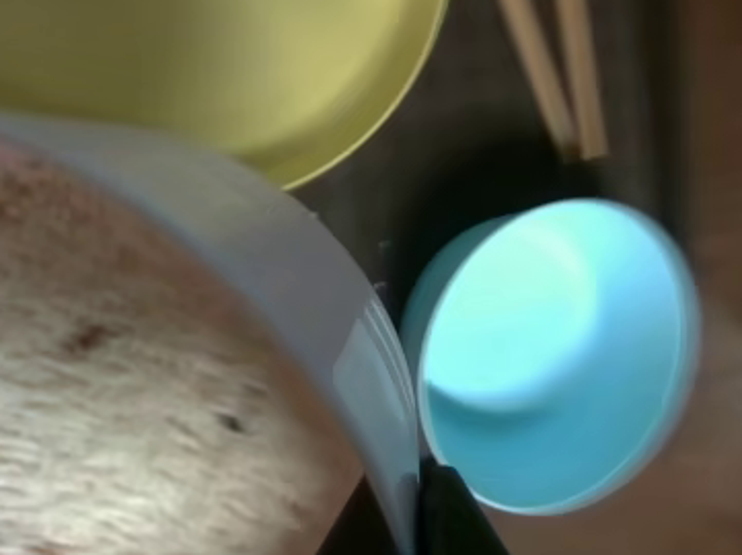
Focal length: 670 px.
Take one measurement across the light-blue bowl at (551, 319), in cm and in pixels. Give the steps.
True span ≈ 11.5 cm
Edge pixels: (522, 215), (594, 500)
Span in the image = √((594 - 522)² + (500 - 215)²) = 294 px
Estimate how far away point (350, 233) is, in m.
0.25
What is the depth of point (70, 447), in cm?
12.9
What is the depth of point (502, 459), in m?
0.27
